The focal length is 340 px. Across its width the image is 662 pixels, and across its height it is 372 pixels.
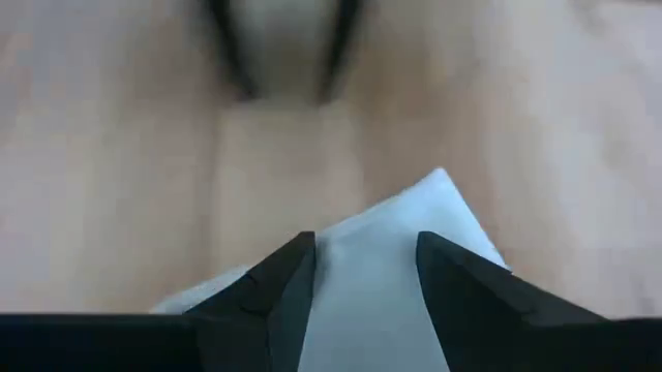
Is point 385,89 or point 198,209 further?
point 385,89

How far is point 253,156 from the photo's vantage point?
11.5 centimetres

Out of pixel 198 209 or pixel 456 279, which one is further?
pixel 198 209

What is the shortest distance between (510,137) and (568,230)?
0.04m

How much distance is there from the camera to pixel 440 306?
8.7 centimetres

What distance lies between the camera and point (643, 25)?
0.514 feet

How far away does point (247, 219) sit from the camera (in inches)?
4.28

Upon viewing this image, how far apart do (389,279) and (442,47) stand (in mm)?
98

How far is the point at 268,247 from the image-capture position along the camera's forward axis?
10.7 centimetres

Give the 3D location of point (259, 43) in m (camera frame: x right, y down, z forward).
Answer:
(-0.029, -0.056, 0.131)

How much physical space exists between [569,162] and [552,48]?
54 mm

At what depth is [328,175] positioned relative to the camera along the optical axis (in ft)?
0.38

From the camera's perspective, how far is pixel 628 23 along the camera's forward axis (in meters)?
0.16

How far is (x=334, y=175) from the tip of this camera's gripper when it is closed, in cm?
2.6

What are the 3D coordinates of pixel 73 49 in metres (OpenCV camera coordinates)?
(-0.093, -0.050, 0.119)

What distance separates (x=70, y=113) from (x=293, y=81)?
0.08m

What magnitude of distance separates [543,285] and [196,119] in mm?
133

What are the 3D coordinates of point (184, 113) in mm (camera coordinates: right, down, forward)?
(-52, -26, 117)

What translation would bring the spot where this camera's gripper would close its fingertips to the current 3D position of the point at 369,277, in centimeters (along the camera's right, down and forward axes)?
(0.1, 1.1, 0.1)

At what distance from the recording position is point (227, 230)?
4.20 inches

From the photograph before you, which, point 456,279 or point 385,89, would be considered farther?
point 385,89

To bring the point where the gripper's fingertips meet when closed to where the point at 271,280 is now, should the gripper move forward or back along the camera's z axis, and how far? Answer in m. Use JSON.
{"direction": "back", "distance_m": 0.039}

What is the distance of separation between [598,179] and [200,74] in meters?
0.16

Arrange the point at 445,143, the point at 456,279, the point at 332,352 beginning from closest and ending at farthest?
the point at 456,279 < the point at 332,352 < the point at 445,143

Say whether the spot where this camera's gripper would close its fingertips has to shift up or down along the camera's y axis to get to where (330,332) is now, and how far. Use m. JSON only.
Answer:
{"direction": "down", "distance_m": 0.026}

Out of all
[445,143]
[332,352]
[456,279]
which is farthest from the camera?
[445,143]

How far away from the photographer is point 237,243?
0.11m
